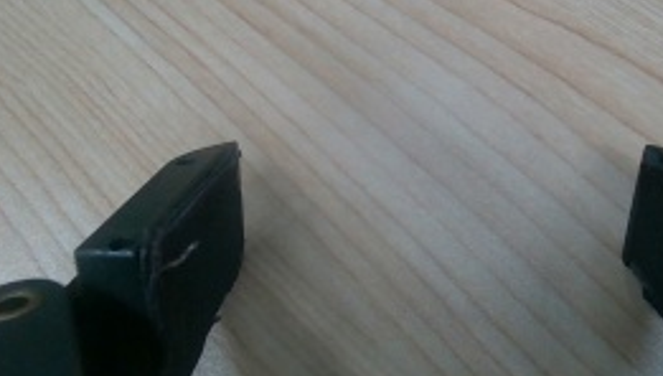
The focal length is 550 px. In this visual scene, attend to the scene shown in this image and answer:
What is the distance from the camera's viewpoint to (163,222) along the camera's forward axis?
0.069 metres

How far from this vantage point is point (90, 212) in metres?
0.115

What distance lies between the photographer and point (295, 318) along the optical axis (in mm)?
103

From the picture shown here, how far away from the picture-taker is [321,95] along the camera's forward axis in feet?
0.402

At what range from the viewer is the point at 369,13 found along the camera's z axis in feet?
0.431

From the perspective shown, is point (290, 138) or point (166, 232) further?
point (290, 138)

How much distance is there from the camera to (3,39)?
5.35 inches

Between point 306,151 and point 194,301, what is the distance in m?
0.048

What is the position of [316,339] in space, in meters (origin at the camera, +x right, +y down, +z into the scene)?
(-0.002, 0.027, 0.101)

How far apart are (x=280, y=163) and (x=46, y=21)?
71 millimetres

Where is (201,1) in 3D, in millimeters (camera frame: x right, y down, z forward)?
(-32, -46, 137)

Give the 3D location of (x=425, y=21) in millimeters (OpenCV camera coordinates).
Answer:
(23, -40, 129)

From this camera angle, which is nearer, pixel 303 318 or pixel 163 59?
pixel 303 318

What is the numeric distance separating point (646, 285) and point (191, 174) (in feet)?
0.253

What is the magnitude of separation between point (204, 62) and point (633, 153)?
0.097 m

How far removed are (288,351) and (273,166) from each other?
3.7 cm

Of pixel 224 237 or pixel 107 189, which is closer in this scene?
pixel 224 237

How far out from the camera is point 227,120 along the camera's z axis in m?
0.122

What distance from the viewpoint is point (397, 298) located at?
0.102 m

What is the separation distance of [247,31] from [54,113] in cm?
4.6

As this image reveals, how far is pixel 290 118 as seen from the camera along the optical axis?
12.1cm

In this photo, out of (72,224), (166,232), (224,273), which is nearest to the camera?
(166,232)

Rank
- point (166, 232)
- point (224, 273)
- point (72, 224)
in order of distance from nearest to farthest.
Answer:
point (166, 232)
point (224, 273)
point (72, 224)
